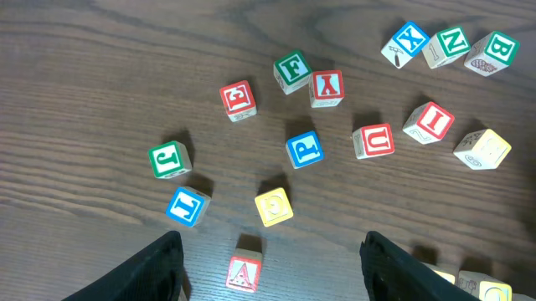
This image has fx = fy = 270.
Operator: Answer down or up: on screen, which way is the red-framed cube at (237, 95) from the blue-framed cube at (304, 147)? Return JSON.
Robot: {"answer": "up"}
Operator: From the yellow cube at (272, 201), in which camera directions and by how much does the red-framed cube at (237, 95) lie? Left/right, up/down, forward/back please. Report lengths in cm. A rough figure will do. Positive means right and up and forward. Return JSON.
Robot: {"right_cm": -4, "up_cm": 10, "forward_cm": 1}
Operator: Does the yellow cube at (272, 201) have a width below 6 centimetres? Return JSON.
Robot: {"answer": true}
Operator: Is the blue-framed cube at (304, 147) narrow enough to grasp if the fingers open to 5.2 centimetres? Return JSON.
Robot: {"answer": true}
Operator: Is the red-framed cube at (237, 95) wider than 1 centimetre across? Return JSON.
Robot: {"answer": true}
